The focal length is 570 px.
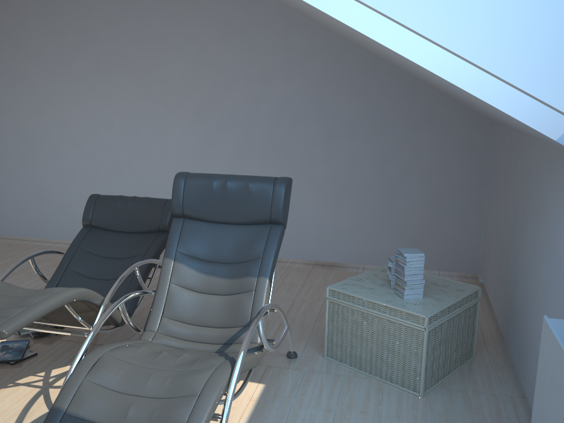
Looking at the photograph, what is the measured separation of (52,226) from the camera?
659cm

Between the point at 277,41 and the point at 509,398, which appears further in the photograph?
the point at 277,41

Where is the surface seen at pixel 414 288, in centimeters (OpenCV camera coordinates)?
(82, 48, 359)

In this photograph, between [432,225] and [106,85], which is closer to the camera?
[432,225]

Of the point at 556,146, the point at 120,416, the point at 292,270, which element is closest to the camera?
the point at 120,416

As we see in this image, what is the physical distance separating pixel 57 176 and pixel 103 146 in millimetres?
693

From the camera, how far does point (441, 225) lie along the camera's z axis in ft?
18.5

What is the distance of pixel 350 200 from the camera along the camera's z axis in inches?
228

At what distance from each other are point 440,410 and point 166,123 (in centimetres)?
403

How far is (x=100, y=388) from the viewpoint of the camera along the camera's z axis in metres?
2.48

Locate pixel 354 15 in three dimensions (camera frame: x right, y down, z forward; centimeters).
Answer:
(34, -91, 267)

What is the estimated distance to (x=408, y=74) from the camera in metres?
5.04

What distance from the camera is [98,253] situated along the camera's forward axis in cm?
416

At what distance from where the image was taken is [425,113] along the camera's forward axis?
5460 mm

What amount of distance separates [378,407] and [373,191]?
9.08 ft

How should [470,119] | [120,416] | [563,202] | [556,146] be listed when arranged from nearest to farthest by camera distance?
[120,416] < [563,202] < [556,146] < [470,119]

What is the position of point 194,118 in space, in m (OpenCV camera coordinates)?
(-0.91, -0.97, 5.96)

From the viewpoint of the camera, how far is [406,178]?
562 cm

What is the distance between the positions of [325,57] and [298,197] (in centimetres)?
141

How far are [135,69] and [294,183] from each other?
2056 millimetres

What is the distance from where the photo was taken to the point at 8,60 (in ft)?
20.6

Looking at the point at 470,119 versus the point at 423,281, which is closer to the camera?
the point at 423,281

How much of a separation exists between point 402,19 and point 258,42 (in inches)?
178
